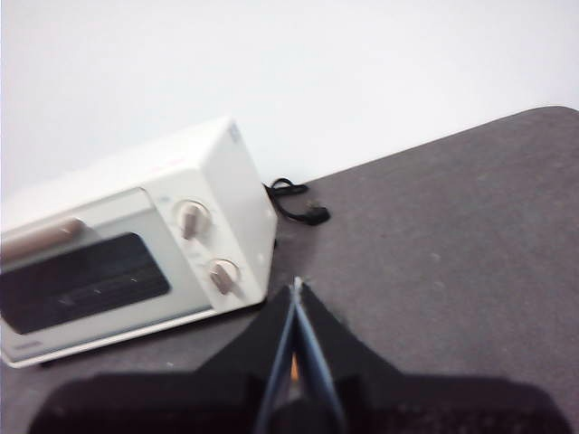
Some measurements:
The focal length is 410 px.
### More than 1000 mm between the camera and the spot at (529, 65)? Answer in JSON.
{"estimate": false}

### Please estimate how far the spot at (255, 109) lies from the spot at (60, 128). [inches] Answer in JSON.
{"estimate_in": 14.8}

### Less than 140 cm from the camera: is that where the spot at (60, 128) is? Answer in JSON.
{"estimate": true}

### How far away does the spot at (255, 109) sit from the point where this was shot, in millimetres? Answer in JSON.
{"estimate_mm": 757}

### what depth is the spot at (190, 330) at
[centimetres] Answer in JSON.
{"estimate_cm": 52.0}

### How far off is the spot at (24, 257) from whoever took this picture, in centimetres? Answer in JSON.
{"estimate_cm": 45.5}

